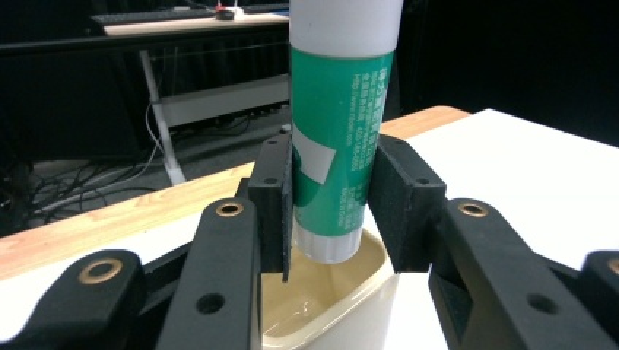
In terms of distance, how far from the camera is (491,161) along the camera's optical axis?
0.427 m

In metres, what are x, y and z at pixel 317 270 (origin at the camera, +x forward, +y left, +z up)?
(0.209, -0.005, -0.062)

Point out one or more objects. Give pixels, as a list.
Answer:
- glue stick (339, 131)
- cup (351, 292)

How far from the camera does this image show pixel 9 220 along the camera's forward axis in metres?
1.217

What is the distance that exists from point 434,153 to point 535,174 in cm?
12.3

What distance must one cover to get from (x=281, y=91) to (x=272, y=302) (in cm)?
175.2

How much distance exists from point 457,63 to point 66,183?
1.932 metres

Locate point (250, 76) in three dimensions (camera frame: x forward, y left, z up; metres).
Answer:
(2.064, 0.387, 0.647)

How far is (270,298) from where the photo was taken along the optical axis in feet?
0.684

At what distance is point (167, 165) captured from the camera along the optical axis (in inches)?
64.86

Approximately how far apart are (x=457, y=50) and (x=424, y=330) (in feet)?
3.855

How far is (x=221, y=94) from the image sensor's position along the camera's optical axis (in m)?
1.672

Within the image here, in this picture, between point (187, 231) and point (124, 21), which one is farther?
point (124, 21)

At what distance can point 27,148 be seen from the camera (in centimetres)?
164.4

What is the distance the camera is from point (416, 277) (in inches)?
10.41

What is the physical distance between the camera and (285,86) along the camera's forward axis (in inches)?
72.93

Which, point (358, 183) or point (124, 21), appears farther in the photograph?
point (124, 21)

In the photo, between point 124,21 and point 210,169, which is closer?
point 124,21
